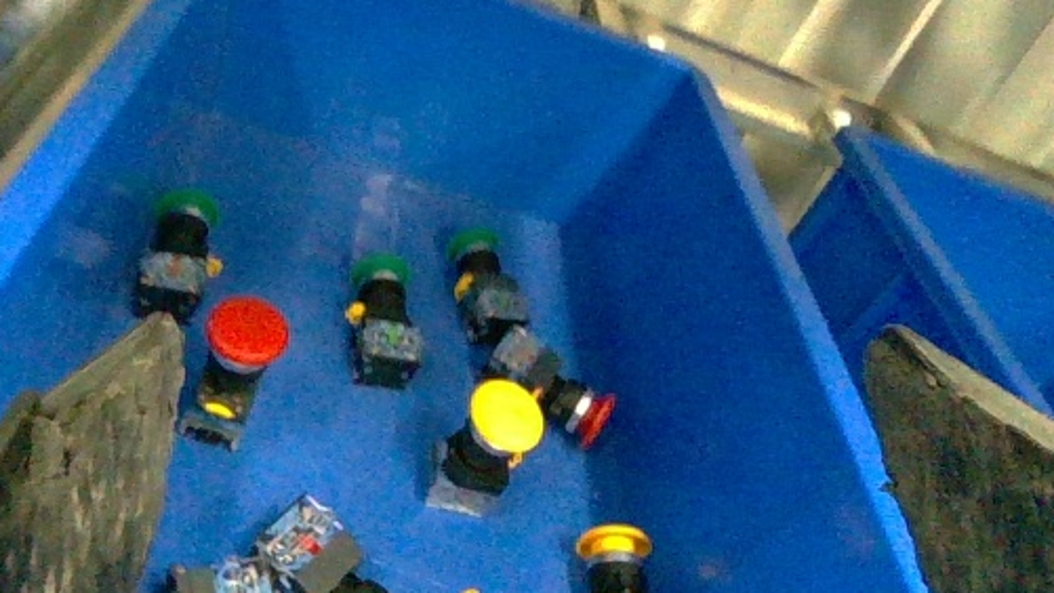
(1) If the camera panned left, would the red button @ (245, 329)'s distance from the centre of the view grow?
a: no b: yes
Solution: a
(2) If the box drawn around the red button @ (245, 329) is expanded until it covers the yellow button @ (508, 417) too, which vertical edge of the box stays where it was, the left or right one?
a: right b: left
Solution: b
